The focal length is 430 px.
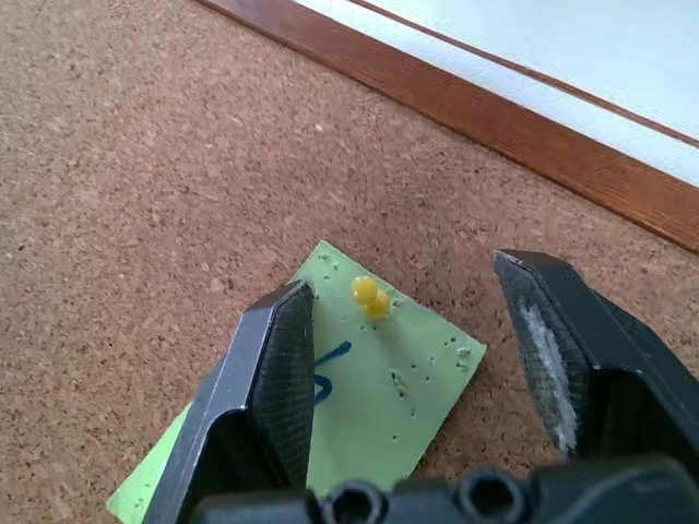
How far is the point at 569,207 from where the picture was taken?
12.5 cm

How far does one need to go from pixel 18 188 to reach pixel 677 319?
20.1cm

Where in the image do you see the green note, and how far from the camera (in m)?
(329, 415), 0.107 m

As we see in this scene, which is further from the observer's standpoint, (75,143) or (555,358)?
(75,143)

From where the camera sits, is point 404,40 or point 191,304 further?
point 404,40

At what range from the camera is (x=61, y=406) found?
0.375 ft

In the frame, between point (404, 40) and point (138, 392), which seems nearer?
point (138, 392)

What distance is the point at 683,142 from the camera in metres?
0.127

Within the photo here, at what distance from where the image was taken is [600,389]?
62mm

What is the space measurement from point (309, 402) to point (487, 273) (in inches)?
2.45

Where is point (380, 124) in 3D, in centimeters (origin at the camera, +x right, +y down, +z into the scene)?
(1.2, -4.5, 14.2)

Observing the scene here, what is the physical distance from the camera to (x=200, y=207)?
13.4cm

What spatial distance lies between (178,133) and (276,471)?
0.119 meters

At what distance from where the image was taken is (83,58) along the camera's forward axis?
165 mm

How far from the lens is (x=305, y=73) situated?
152 millimetres

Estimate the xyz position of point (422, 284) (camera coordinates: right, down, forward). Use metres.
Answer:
(0.021, 0.006, 0.119)

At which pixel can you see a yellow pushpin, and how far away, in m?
(370, 298), 0.107 m

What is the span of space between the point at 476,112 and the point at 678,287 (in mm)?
75

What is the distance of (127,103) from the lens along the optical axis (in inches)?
6.05
